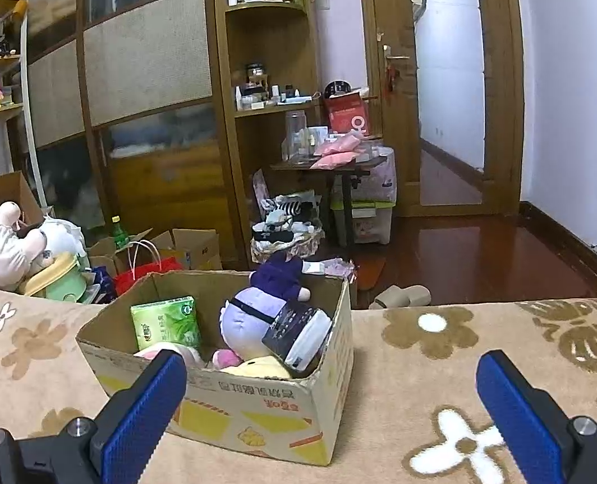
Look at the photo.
### I'm trying to figure out if point (157, 279) or point (58, 178) is closer to the camera. Which?
point (157, 279)

### What's the range from the camera to point (384, 4)?
roughly 4.9 feet

### Please report the distance between the lens and point (385, 189).
roughly 4.9 feet

### Along the viewing direction, how far away is point (468, 309)?
roughly 1.3 feet

### What is the depth value of point (262, 140)?
roughly 4.9 feet

### Can you estimate how far point (431, 107) is from point (262, 140)?
roughly 3.2 feet

### Need depth of point (431, 107) from the camera.
roughly 5.6 feet

